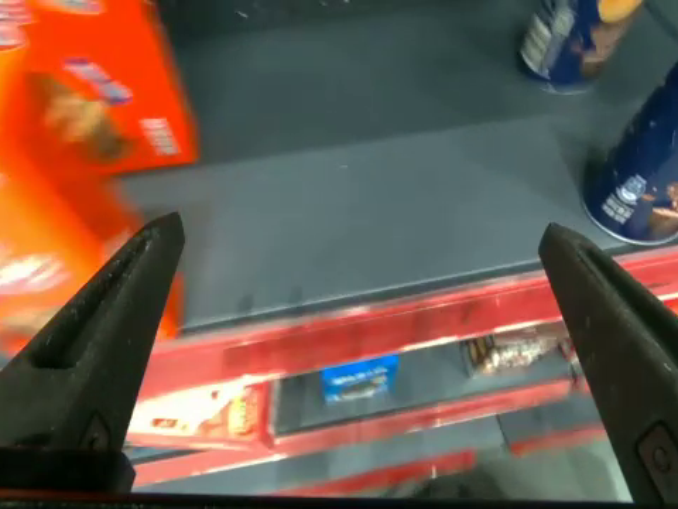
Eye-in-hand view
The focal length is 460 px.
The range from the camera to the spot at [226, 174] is 0.342 m.
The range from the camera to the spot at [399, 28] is 0.427 m.
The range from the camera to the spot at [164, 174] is 0.343 m.
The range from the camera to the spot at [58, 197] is 0.169 m.
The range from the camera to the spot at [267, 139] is 0.359 m.
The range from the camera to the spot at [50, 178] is 0.164 m.
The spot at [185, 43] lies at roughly 0.425 m from the camera.
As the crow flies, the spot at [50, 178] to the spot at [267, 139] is 0.211 m.
